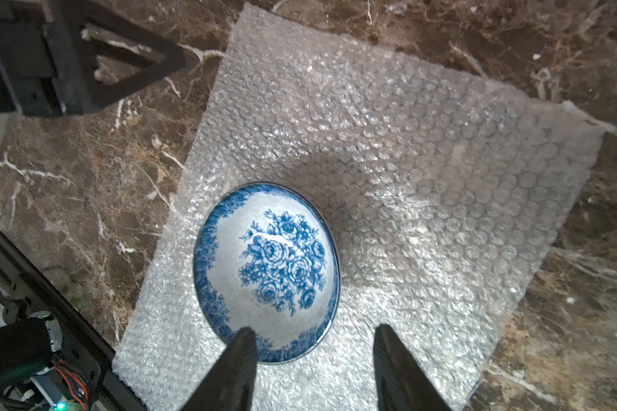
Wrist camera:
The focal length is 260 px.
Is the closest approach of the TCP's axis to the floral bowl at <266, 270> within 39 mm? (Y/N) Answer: N.
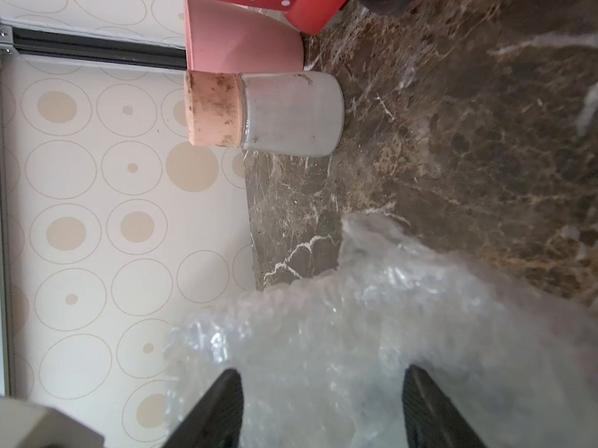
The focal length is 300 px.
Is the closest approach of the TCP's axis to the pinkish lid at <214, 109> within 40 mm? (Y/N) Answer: N.
